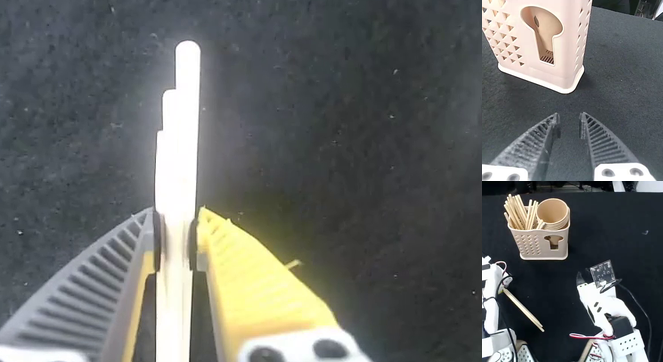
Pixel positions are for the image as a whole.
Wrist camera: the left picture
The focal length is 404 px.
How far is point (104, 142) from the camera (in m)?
0.12
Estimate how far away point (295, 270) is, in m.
0.15
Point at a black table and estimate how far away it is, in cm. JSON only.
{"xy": [377, 88], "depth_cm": 12.9}
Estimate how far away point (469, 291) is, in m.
0.17
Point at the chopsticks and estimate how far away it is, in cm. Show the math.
Pixel: (182, 133)
Endpoints: (155, 211), (195, 212)
Apparent size = sqrt((195 - 155)^2 + (212 - 211)^2) = 40 px
True size: about 1.2 cm
Distance = focal length * true size / apparent size = 404 * 1.2 / 40 = 12.1 cm
